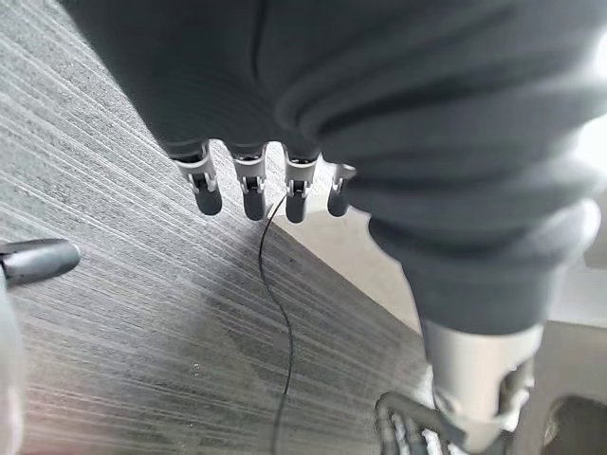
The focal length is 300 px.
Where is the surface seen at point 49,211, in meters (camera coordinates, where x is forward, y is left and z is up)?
(0.506, 0.442, 0.056)

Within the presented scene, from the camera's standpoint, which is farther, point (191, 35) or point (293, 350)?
point (293, 350)

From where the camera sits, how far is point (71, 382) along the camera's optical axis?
52.8cm

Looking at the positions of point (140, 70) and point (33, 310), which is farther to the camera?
point (33, 310)

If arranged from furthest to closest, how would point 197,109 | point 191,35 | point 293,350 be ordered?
point 293,350 > point 197,109 > point 191,35

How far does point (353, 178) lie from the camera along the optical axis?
0.082 m

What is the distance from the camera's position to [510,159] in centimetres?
5.2

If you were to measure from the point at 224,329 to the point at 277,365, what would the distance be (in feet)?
0.575

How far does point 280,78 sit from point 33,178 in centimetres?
62.8

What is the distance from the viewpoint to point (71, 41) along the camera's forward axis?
0.517 metres

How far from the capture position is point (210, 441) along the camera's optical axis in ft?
2.185

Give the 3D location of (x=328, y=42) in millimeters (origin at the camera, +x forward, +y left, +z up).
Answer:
(56, -4, 38)

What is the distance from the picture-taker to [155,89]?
75mm

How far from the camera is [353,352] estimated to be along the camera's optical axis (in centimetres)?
87.3

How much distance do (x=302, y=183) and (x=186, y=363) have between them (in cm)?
59.2

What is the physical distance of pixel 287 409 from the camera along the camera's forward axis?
0.765 m

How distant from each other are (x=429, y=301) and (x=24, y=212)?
0.652 meters

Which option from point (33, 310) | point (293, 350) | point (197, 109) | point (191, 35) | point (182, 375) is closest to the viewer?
point (191, 35)

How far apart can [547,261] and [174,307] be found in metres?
0.657

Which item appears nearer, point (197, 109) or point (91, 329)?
point (197, 109)

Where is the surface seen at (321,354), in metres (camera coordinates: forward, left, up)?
(0.817, -0.035, -0.305)

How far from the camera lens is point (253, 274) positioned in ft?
2.320

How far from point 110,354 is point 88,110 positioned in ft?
1.475
